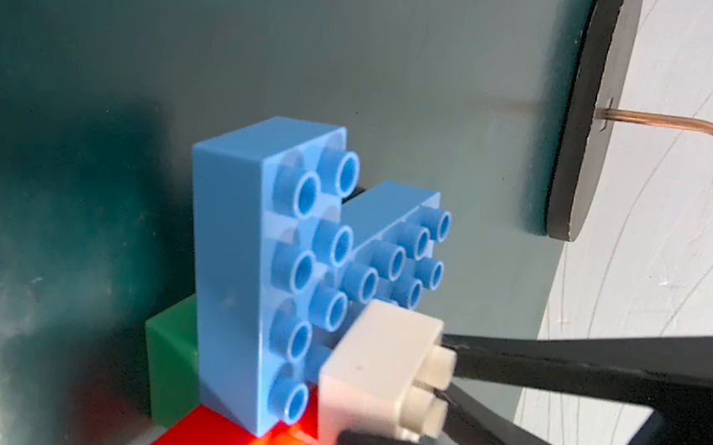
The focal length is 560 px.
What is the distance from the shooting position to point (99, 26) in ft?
0.353

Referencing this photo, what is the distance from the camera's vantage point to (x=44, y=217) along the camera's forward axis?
10.4 cm

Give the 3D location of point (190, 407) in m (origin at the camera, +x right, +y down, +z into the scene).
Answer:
(-0.042, 0.045, 0.137)

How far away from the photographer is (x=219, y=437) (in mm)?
126

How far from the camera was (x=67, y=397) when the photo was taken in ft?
0.387

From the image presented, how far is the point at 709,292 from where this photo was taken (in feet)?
2.339

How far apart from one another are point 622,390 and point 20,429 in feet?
0.495

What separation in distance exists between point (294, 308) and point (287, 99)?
0.072 metres

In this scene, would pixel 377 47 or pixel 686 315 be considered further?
pixel 686 315

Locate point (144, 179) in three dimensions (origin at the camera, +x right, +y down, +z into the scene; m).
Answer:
(-0.050, -0.010, 0.127)

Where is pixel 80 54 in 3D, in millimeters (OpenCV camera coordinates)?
(-55, -32, 104)

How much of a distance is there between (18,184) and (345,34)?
12.7 centimetres

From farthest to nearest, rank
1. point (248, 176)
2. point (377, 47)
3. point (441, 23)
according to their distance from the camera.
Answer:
point (441, 23), point (377, 47), point (248, 176)

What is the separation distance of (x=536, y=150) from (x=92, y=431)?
41.1cm

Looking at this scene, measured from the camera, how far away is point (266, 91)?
0.539ft

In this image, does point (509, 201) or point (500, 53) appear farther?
point (509, 201)

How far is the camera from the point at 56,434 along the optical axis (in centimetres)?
11.7

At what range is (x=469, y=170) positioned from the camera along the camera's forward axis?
353mm

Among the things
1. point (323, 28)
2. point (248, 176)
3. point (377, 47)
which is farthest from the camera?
point (377, 47)

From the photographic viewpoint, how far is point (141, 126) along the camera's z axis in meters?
0.123

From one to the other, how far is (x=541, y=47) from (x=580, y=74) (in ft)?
0.385

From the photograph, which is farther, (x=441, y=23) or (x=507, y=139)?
(x=507, y=139)
